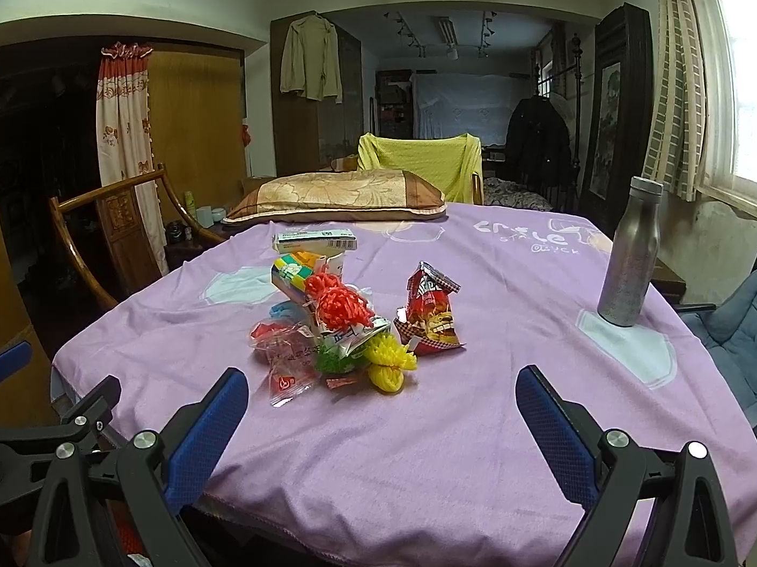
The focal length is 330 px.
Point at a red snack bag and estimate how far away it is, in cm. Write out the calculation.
Position in the image: (430, 319)
Opposite edges: (424, 262), (429, 354)
Apparent size = √((429 − 424)² + (354 − 262)²) = 92 px
Physical size ≈ 10.7 cm
Distance from the camera = focal length × physical size ÷ apparent size = 330 × 10.7 ÷ 92 = 38.4 cm
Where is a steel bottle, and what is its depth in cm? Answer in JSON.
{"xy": [629, 255], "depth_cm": 35.4}
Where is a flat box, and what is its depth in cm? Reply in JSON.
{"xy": [315, 239], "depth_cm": 41.5}
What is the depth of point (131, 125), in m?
1.36
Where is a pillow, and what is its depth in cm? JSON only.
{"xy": [335, 198], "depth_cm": 84.1}
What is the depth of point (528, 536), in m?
0.15
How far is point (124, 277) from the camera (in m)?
0.91
